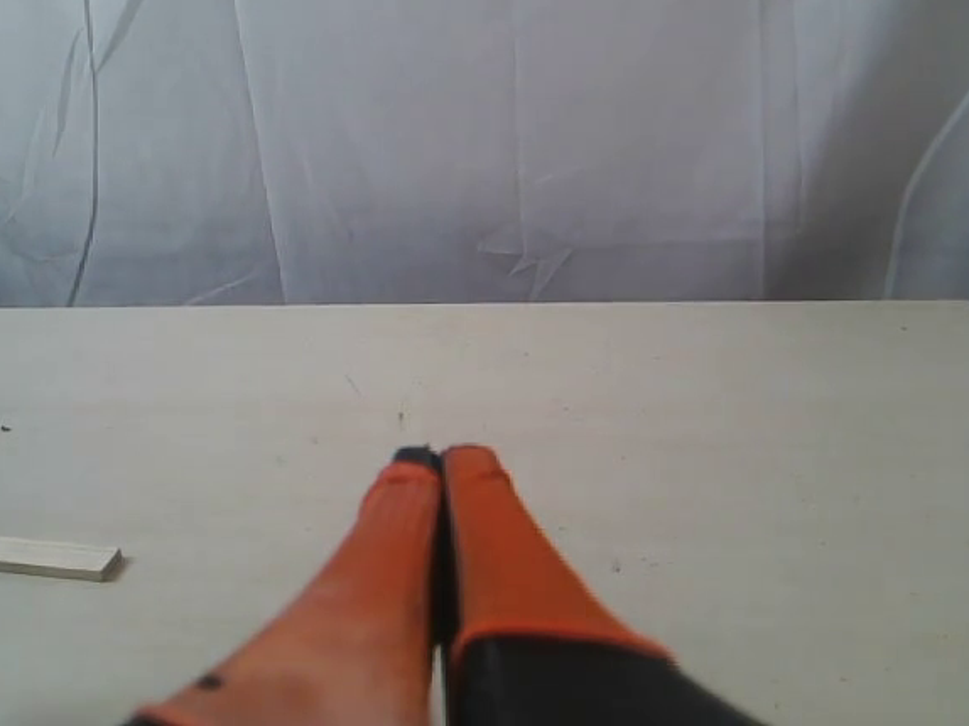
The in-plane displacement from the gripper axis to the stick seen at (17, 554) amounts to 22.4 centimetres left and 21.7 centimetres down.
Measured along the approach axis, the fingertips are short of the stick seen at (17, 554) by 26.9 centimetres.
